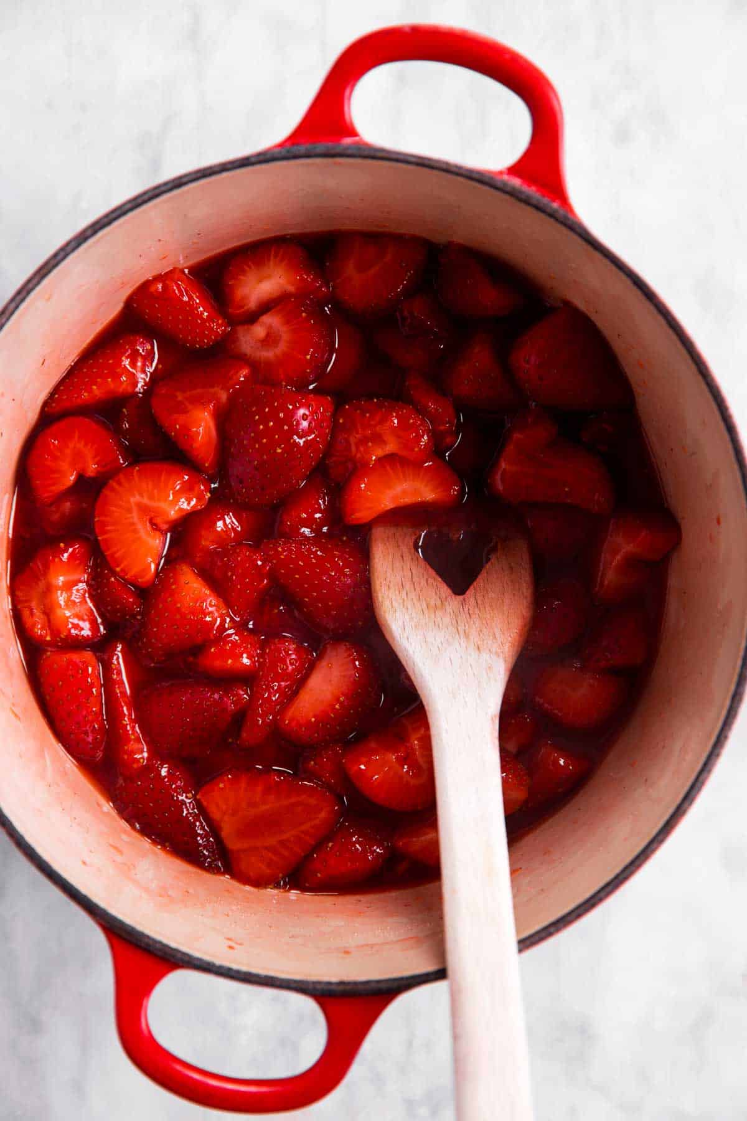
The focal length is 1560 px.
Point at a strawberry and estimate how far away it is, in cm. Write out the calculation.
Pixel: (267, 821)
Endpoints: (207, 813), (332, 829)
Apparent size = sqrt((332 - 207)**2 + (829 - 813)**2) = 126 px
Physical size ~ 3.9 cm
Distance = focal length * physical size / apparent size = 1560 * 3.9 / 126 = 48.3 cm
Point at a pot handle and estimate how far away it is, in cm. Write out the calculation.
Pixel: (456, 53)
Endpoints: (330, 71), (561, 120)
Apparent size = sqrt((561 - 330)**2 + (120 - 71)**2) = 236 px
Physical size ~ 6.4 cm
Distance = focal length * physical size / apparent size = 1560 * 6.4 / 236 = 42.3 cm
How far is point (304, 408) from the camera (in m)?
0.467
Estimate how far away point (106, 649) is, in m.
0.489
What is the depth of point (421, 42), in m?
0.421
